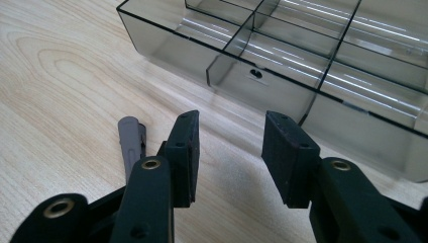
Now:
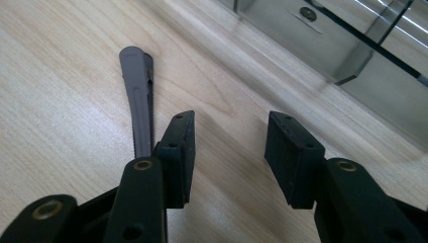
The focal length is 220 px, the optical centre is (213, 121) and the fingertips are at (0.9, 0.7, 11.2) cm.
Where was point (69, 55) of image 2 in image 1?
[75, 131]
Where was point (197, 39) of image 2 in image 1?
[182, 110]
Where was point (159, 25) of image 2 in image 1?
[151, 103]
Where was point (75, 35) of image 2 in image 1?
[82, 116]
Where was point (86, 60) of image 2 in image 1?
[89, 134]
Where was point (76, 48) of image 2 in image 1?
[81, 125]
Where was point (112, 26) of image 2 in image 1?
[113, 107]
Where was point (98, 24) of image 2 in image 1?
[102, 107]
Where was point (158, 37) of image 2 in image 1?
[151, 111]
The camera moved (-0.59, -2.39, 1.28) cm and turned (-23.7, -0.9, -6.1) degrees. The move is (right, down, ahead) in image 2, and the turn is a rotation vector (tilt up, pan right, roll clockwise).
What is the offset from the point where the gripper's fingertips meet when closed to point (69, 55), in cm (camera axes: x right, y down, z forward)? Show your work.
Same point in image 1: (75, 131)
Lens distortion: small
Corrected for the turn = (75, 131) rotated by (23.7, 0.9, 6.1) degrees = (73, 20)
Parallax in y = 20 - 55 = -35 px
Pixels from centre = 20 - 121 = -101 px
Depth = (focal length * move down - pixels from centre * move ahead) / parallax = (220 * (-2.39) - (-101) * 1.28) / (-35) = (-525.8 - (-129.28)) / (-35) = -396.52 / (-35) = 11.3 cm
Right of the camera = (x - centre x) * depth / focal length = (69 - 213) * 11.3 / 220 = -7.4 cm
Down from the camera = (y - centre y) * depth / focal length = (55 - 121) * 11.3 / 220 = -3.4 cm
Offset = (right, down, depth) - fingertips = (-7.4, -3.4, 11.3) - (0.9, 0.7, 11.2) = (-8.3, -4.1, 0.1) cm
Between the fingers? no
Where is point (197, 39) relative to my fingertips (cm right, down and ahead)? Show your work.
Same point in image 1: (182, 110)
Lens distortion: small
Corrected for the turn = (182, 110) rotated by (23.7, 0.9, 6.1) degrees = (189, 8)
Parallax in y = 8 - 39 = -31 px
Pixels from centre = 8 - 121 = -113 px
Depth = (focal length * move down - pixels from centre * move ahead) / parallax = (220 * (-2.39) - (-113) * 1.28) / (-31) = (-525.8 - (-144.64)) / (-31) = -381.16 / (-31) = 12.3 cm
Right of the camera = (x - centre x) * depth / focal length = (197 - 213) * 12.3 / 220 = -0.9 cm
Down from the camera = (y - centre y) * depth / focal length = (39 - 121) * 12.3 / 220 = -4.6 cm
Offset = (right, down, depth) - fingertips = (-0.9, -4.6, 12.3) - (0.9, 0.7, 11.2) = (-1.8, -5.3, 1.1) cm
Between the fingers? no
